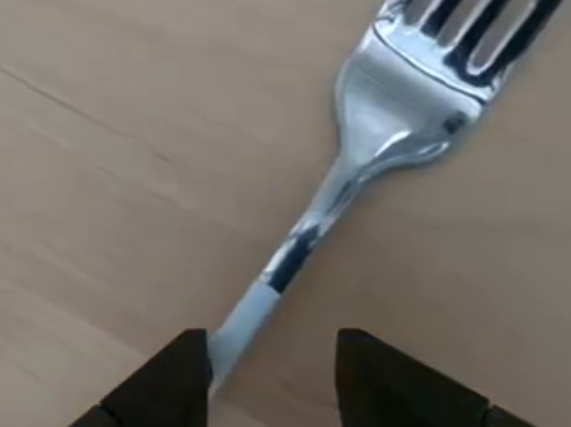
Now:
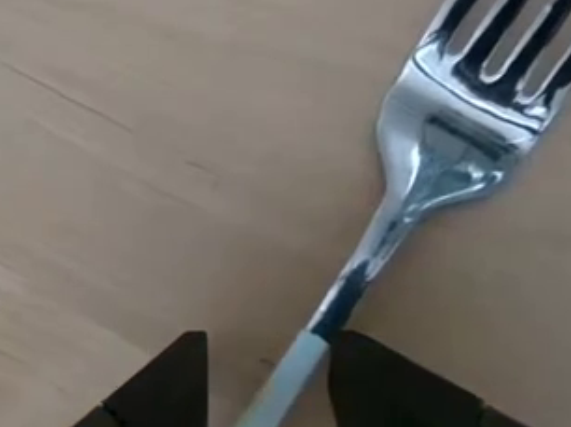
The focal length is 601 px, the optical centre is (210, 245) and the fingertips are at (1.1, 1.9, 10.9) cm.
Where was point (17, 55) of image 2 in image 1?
out of view
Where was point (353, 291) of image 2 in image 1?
[302, 249]
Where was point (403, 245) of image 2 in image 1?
[354, 203]
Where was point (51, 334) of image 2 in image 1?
[19, 319]
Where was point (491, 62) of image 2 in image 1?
[445, 34]
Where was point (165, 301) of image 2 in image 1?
[125, 283]
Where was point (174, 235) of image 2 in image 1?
[135, 219]
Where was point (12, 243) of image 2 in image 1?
out of view
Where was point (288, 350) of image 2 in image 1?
[226, 320]
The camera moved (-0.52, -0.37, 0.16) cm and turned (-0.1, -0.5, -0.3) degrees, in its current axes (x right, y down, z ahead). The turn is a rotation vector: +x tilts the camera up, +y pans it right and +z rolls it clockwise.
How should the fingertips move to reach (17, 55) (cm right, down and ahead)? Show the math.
Same point in image 1: out of view, so can't triangulate
Estimated depth ≈ 10.8 cm
Right of the camera = (x - centre x) * depth / focal length = (17 - 210) * 10.8 / 601 = -3.5 cm
Down from the camera = (y - centre y) * depth / focal length = (55 - 245) * 10.8 / 601 = -3.4 cm
Offset = (right, down, depth) - fingertips = (-3.5, -3.4, 10.8) - (1.1, 1.9, 10.9) = (-4.6, -5.3, -0.1) cm
Would closing now pinch that exact spot? no
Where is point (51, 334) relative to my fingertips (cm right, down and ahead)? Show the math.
Same point in image 1: (19, 319)
Lens distortion: small
Without the rotation = (19, 319) rotated by (0.1, 0.5, 0.3) degrees = (24, 317)
Disparity in x = 24 - 51 = -27 px
Pixels from centre = 24 - 210 = -186 px
Depth = (focal length * move right - pixels from centre * move ahead) / disparity = (601 * (-0.52) - (-186) * 0.16) / (-27) = (-312.52 - (-29.76)) / (-27) = -282.76 / (-27) = 10.5 cm
Right of the camera = (x - centre x) * depth / focal length = (51 - 210) * 10.5 / 601 = -2.8 cm
Down from the camera = (y - centre y) * depth / focal length = (334 - 245) * 10.5 / 601 = 1.6 cm
Offset = (right, down, depth) - fingertips = (-2.8, 1.6, 10.5) - (1.1, 1.9, 10.9) = (-3.9, -0.3, -0.4) cm
Would closing now pinch that exact spot? maybe
